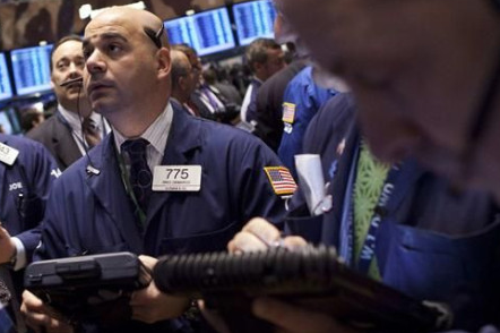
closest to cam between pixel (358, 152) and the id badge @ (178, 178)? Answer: Pixel (358, 152).
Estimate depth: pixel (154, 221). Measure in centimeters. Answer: Close to 236 centimetres.
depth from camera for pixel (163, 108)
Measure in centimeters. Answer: Depth: 252 centimetres.
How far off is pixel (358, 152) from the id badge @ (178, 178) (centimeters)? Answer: My estimate is 55 centimetres.
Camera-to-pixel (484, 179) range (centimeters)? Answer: 135 centimetres, roughly.
